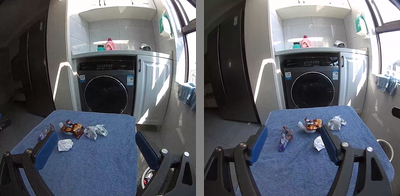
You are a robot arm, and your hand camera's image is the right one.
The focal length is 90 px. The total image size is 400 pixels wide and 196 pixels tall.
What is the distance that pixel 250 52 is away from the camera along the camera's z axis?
31.70 inches

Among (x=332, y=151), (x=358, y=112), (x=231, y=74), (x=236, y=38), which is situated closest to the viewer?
(x=332, y=151)

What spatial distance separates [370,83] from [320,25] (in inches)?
48.32

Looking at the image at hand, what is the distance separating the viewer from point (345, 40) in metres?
1.300

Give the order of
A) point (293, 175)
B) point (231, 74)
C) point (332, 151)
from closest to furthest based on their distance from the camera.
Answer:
1. point (332, 151)
2. point (293, 175)
3. point (231, 74)

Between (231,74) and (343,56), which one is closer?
(343,56)

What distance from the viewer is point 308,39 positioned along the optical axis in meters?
1.275

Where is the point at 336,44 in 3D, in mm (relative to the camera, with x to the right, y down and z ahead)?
(554, -838, 1203)

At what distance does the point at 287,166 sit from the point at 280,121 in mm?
290

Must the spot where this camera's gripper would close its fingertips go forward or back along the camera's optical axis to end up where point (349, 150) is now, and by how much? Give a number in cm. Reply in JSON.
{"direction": "back", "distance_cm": 6.4}

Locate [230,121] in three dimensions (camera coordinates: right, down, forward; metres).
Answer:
(-1.271, 0.418, 1.266)

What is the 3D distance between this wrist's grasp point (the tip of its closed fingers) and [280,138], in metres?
0.325

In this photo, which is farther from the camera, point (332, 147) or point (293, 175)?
point (293, 175)

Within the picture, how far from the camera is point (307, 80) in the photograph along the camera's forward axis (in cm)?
95.8

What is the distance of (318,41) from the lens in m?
1.345

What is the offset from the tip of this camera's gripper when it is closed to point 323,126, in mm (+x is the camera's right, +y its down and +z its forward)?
(38, -6, -24)

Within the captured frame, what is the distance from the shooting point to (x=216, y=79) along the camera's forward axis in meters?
0.988

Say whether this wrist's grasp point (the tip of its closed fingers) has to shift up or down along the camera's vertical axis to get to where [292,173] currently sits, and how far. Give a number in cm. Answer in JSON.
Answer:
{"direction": "down", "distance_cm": 21.4}

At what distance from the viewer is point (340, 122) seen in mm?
411

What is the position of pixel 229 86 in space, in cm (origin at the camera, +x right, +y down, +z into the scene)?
(-103.0, -17.5, 102.7)

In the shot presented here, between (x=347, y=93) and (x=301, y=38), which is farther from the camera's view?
(x=301, y=38)

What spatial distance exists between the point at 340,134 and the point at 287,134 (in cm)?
24.5

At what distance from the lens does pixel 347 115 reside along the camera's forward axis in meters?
0.527

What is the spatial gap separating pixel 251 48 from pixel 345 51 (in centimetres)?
101.6

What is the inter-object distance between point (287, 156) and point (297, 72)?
2.652 feet

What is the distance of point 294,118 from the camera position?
54.9cm

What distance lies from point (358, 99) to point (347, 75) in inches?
14.56
